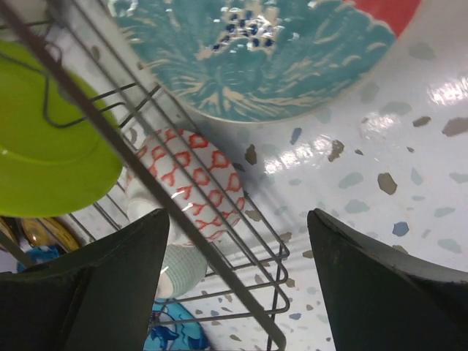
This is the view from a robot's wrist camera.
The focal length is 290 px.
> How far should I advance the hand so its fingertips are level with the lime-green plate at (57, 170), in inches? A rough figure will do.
2in.
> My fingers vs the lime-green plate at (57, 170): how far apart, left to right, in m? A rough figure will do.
Left: 0.12m.
